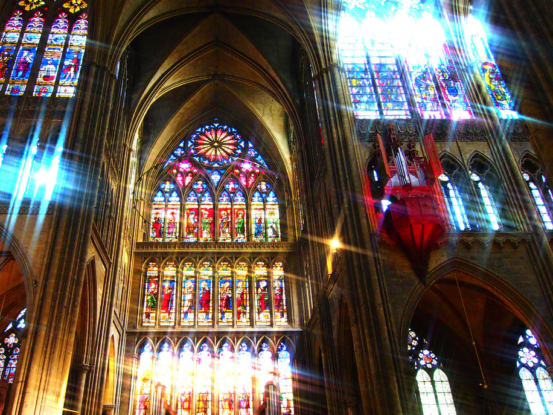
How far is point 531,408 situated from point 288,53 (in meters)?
17.1

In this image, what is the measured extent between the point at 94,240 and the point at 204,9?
11931 millimetres

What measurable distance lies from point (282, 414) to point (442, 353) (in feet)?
22.1

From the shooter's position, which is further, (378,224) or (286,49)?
(286,49)

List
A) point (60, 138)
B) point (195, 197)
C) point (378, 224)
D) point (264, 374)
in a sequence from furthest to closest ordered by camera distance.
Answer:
point (195, 197) → point (264, 374) → point (60, 138) → point (378, 224)

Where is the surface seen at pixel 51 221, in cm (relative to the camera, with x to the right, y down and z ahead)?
(-669, 41, 1427)

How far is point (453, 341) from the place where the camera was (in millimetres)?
18365

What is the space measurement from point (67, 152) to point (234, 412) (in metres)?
12.1

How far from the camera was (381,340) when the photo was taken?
12.1 meters

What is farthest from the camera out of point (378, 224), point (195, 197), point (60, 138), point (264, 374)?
point (195, 197)

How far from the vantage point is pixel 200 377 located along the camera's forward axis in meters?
20.7

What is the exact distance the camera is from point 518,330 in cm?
1732

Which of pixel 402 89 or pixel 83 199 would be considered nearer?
pixel 83 199

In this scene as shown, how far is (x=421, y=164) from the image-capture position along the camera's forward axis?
14051 mm

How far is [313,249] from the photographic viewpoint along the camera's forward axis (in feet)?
64.4

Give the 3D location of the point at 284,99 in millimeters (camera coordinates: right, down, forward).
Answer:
(296, -4902, 23102)

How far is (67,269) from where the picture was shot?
13.6 metres

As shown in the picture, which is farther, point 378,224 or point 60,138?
point 60,138

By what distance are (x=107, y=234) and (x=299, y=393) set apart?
1024 centimetres

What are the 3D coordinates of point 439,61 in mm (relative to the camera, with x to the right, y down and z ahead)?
(5705, -5132, 18427)

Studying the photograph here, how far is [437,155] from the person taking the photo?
554 inches

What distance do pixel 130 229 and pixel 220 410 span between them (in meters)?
8.98

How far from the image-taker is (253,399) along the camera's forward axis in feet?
66.6
